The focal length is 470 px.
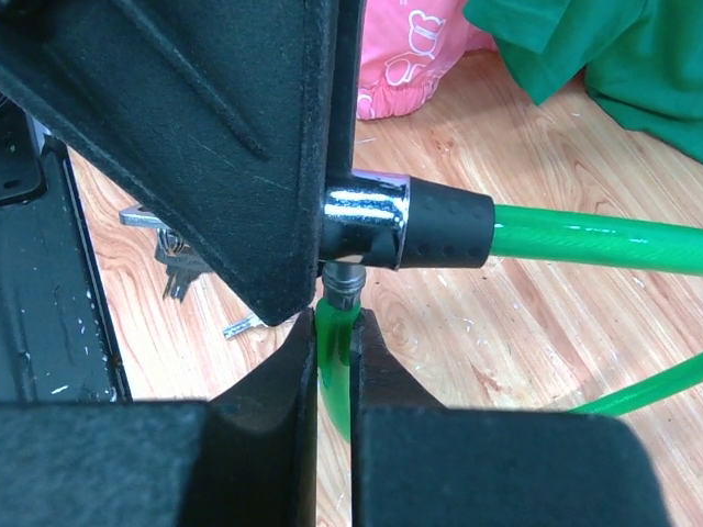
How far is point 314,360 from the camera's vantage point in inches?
3.91

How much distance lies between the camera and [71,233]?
0.320 m

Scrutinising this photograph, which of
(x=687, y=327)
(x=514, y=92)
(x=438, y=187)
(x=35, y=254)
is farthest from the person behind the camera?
(x=514, y=92)

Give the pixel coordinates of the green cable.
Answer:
[646, 247]

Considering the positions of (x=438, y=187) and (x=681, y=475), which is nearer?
(x=438, y=187)

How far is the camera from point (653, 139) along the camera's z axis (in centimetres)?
41.6

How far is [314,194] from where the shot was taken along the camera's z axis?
0.090m

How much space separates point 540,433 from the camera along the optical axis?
3.2cm

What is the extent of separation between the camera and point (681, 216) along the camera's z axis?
0.381m

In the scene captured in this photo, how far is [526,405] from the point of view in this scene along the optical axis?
0.299m

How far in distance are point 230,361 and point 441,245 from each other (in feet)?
0.733

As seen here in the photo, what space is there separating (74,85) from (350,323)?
0.265 feet

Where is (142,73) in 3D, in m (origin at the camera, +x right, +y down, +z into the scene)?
(-0.035, -0.032, 0.080)

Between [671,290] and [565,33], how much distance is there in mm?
204

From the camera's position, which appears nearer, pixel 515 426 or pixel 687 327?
pixel 515 426

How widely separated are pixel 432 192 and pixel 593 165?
1.167 feet

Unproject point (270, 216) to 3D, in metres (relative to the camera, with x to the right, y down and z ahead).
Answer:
(-0.016, -0.009, 0.092)

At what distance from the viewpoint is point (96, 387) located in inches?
11.00
